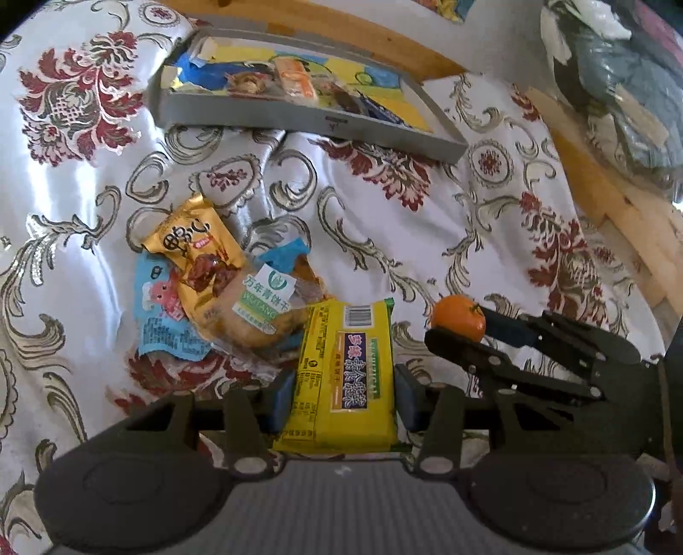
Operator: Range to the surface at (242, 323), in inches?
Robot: 7.2 inches
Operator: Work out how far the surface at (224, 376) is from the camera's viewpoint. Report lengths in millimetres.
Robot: 185 millimetres
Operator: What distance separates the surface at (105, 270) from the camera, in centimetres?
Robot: 17.5 centimetres
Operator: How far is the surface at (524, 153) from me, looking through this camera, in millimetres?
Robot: 358 millimetres
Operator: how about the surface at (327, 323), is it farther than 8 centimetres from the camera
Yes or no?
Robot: yes
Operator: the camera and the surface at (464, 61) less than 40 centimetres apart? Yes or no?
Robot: no
